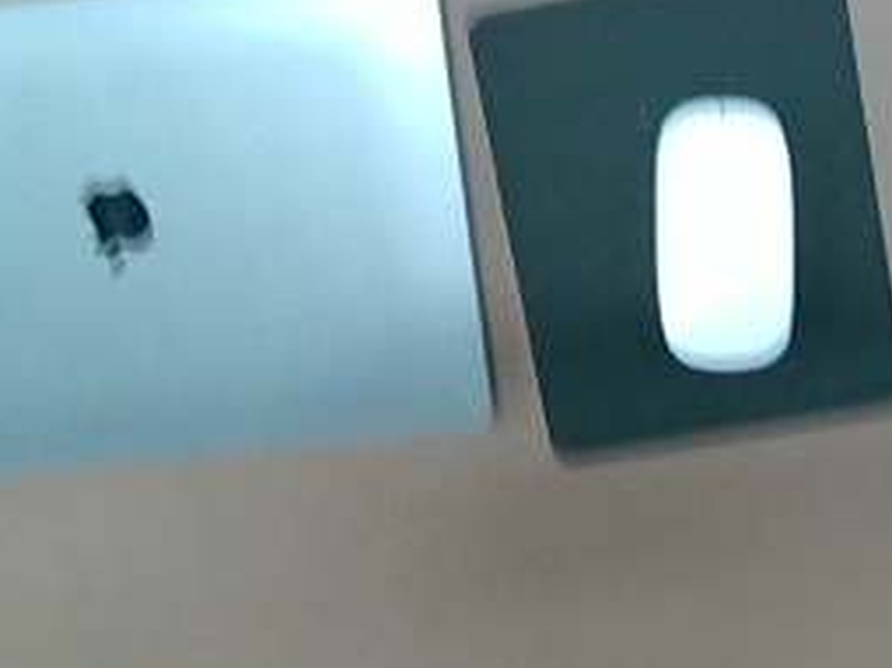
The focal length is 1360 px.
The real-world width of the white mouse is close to 59mm.
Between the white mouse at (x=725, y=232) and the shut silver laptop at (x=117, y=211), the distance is 267mm.
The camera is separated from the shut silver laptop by 593mm.
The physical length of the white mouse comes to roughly 121mm.
